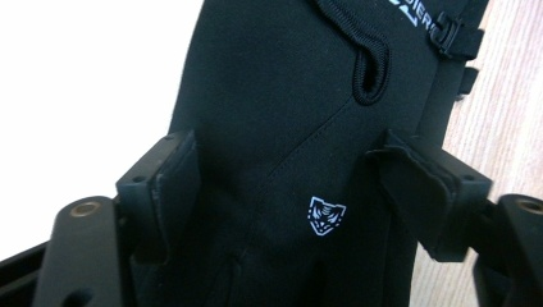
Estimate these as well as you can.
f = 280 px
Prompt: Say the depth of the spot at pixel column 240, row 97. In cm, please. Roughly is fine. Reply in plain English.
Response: About 9 cm from the camera.

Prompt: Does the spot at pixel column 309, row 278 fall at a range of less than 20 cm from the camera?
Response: yes

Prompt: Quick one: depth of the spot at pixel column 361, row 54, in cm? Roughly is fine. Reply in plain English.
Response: The spot at pixel column 361, row 54 sits about 9 cm away.

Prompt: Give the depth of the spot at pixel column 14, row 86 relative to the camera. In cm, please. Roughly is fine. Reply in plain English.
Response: Close to 11 cm.

